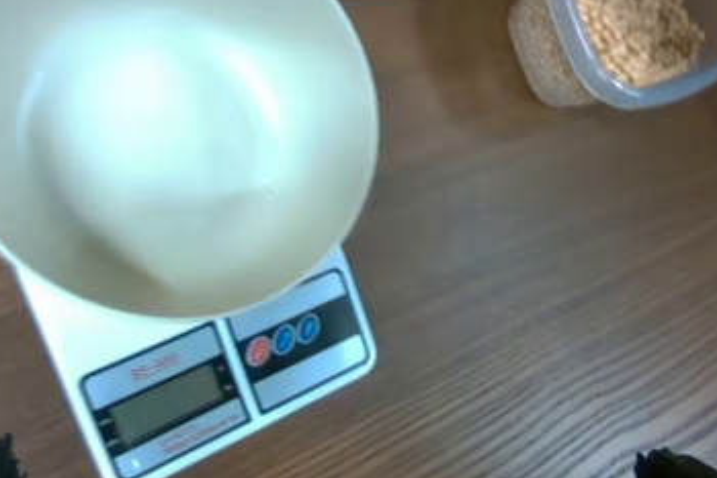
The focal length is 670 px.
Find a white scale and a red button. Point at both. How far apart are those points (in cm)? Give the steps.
White scale: at (177, 386), depth ≈ 31.8 cm
Red button: at (259, 347), depth ≈ 33.6 cm
Offset in the image plane ≈ 4.0 cm
Depth offset = 33.6 - 31.8 = 1.8 cm
Distance = √(offset in the image plane² + depth offset²) = √(4.0² + 1.8²) = 4.4 cm
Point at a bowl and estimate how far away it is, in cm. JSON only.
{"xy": [150, 89], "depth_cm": 31.0}
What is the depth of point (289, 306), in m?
0.344
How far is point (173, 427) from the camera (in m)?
0.318
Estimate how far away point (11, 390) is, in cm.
30.7
